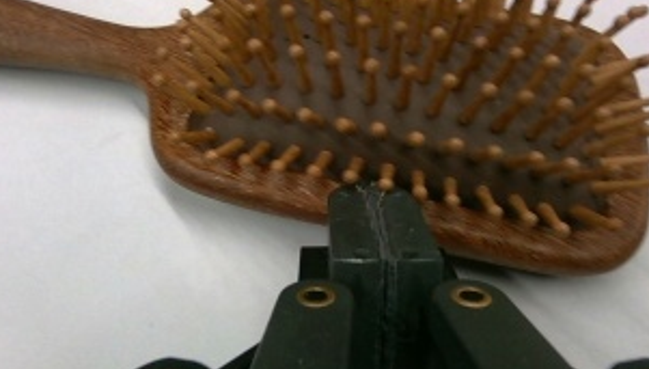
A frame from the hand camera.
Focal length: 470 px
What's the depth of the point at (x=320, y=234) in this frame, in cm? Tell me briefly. The point at (x=320, y=234) lies at roughly 12.1 cm from the camera.
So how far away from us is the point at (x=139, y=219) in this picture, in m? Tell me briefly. Relative to the camera, the point at (x=139, y=219) sits at a depth of 0.127 m.
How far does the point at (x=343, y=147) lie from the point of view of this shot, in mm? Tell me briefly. The point at (x=343, y=147) lies at roughly 103 mm from the camera.
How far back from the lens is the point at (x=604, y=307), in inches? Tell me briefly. The camera sees the point at (x=604, y=307) at a depth of 4.5 in.
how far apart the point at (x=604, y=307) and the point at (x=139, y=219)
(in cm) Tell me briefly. The point at (x=604, y=307) and the point at (x=139, y=219) are 12.2 cm apart.
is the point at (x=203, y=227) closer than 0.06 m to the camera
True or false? False.
